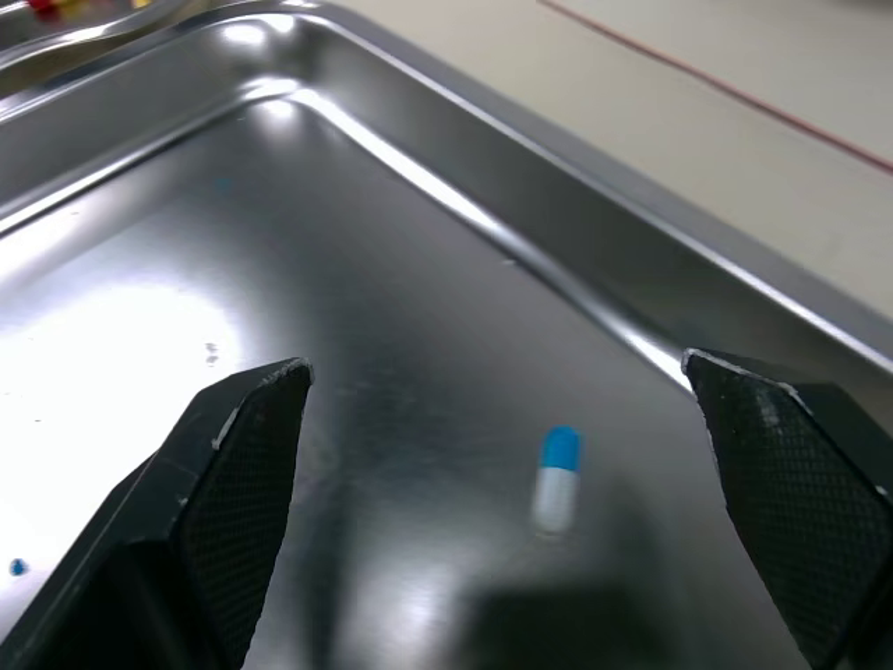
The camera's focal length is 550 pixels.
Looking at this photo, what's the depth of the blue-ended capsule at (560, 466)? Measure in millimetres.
117 mm
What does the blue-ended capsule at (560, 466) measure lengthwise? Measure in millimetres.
24 mm
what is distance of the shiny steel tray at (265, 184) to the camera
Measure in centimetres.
17.7 cm
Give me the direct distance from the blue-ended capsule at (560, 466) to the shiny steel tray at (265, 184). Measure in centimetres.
12.8 cm
